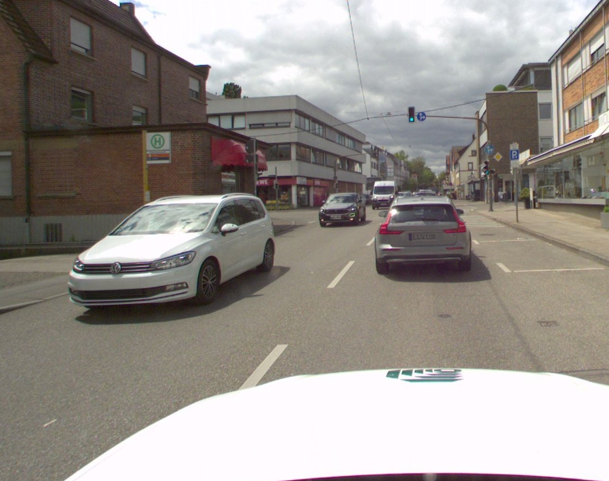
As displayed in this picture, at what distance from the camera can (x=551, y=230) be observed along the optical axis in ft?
44.3

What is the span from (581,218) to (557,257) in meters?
9.59

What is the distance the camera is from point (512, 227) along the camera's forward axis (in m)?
16.4

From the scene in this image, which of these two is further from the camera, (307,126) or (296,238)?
(307,126)

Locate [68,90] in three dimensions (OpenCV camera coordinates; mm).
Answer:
(-9405, -6299, 21694)

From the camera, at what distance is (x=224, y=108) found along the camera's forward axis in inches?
2120

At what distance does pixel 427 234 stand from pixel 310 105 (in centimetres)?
4934

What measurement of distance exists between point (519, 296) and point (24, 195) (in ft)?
63.9

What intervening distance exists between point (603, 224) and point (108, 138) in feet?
59.2

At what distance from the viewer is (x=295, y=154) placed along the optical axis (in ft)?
171

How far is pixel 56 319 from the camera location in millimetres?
7329

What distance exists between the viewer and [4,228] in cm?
2057

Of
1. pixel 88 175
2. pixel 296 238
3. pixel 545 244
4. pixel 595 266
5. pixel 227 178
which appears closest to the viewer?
pixel 595 266

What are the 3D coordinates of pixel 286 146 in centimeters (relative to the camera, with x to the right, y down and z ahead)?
(-153, -1030, 5237)

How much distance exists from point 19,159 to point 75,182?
232cm

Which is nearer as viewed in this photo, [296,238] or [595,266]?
[595,266]

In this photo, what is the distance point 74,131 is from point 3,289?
10.7 meters

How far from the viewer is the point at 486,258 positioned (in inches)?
391

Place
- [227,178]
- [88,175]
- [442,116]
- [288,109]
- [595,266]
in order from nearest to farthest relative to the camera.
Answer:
[595,266], [88,175], [227,178], [442,116], [288,109]

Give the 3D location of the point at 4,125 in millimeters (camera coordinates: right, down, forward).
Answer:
(-10813, -4424, 20323)

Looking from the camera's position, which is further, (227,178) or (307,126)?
(307,126)

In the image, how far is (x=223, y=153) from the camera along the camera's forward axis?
1888cm

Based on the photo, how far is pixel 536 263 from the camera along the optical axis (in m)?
8.75
